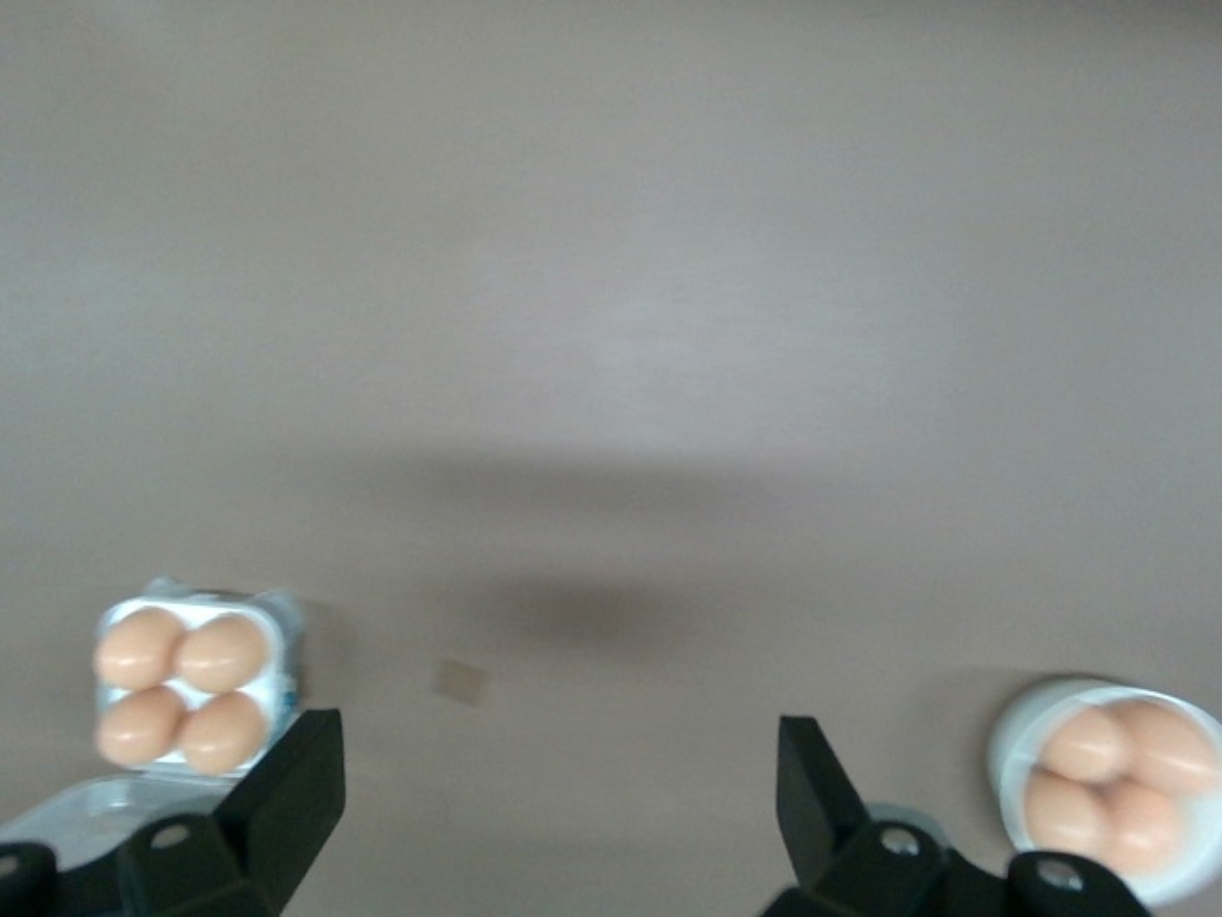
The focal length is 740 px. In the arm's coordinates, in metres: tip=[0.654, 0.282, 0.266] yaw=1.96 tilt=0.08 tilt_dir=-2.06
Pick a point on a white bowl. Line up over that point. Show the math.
White bowl: pixel (1045, 705)
Going straight down, the gripper lands at: (616, 537)
Gap right in the picture ~ 0.238 m
Gap up in the picture ~ -0.091 m
Picture right, in the arm's axes = (cos(yaw), sin(yaw)) = (cos(1.96), sin(1.96)) = (-0.379, 0.925)
Picture up, in the arm's axes = (-sin(yaw), cos(yaw)) = (-0.925, -0.379)
Move = gap right * picture right + gap up * picture up = 0.238 * (-0.379, 0.925) + (-0.091) * (-0.925, -0.379) = (-0.006, 0.255) m
Goal = tip + move = (0.654, 0.282) + (-0.006, 0.255) = (0.648, 0.537) m
Distance to move = sqrt((-0.006)**2 + 0.255**2) = 0.255 m
Lined up before moving (within 0.02 m)? 0.255 >= 0.02, so no
